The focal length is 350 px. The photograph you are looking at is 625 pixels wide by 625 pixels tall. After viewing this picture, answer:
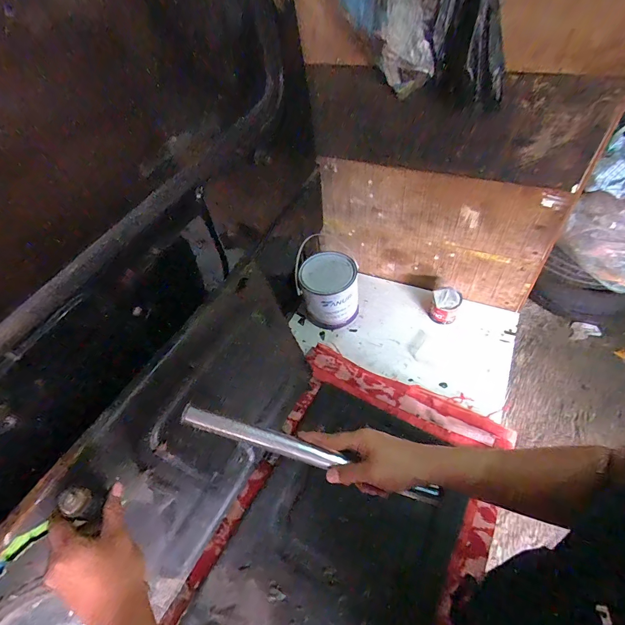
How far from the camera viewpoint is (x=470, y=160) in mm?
691

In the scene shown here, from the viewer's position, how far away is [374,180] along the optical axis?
0.790 metres

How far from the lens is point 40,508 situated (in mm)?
379

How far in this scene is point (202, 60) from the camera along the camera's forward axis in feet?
2.126

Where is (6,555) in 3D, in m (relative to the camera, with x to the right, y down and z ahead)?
(-0.318, 0.253, 0.364)

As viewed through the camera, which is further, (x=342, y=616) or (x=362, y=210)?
(x=362, y=210)

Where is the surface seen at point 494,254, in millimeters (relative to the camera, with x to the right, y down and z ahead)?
(416, -132, 800)

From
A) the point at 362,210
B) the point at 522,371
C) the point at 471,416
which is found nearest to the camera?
the point at 471,416

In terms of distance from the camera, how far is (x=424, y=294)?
94.1cm

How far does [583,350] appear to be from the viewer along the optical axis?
145.6cm

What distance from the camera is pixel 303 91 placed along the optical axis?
27.66 inches

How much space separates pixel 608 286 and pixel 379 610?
138.6cm

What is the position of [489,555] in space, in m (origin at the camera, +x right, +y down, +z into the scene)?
(0.306, 0.421, 0.605)

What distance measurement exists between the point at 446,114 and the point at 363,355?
0.537m

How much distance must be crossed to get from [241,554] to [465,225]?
79.2cm

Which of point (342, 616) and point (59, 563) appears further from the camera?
point (342, 616)

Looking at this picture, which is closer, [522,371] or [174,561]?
[174,561]

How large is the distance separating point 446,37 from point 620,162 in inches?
41.23

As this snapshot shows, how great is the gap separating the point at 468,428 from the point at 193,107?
88.8cm

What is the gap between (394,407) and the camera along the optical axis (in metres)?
0.774

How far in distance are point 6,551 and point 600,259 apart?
1671 mm

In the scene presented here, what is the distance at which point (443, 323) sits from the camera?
2.951 feet

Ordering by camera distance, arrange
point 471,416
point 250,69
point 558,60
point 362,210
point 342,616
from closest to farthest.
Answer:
point 558,60 < point 342,616 < point 250,69 < point 471,416 < point 362,210
